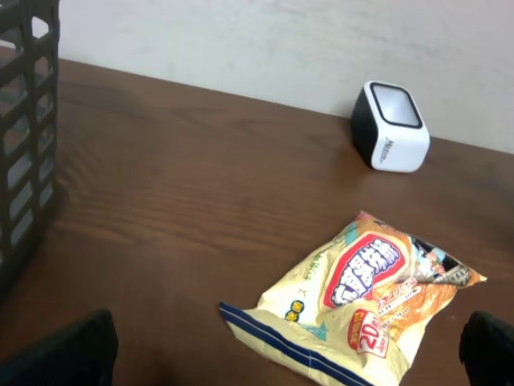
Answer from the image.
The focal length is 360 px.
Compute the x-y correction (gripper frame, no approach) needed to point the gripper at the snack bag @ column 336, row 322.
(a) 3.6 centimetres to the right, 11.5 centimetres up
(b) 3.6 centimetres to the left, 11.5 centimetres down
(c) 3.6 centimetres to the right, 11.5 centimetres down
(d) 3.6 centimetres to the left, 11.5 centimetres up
c
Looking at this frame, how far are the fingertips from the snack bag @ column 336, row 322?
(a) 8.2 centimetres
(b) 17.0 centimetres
b
